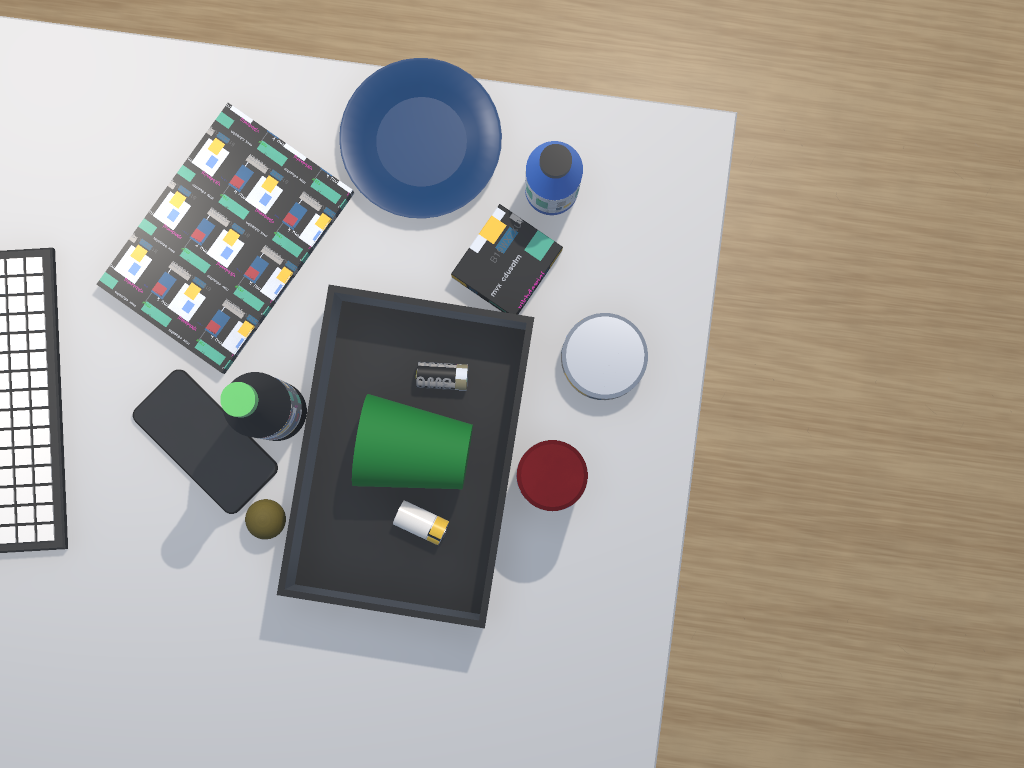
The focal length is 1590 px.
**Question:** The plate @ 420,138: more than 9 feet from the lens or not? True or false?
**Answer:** False.

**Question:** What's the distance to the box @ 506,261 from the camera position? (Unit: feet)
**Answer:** 5.2

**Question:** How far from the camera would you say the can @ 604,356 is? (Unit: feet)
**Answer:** 5.1

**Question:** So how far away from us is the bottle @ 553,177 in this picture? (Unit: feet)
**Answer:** 4.8

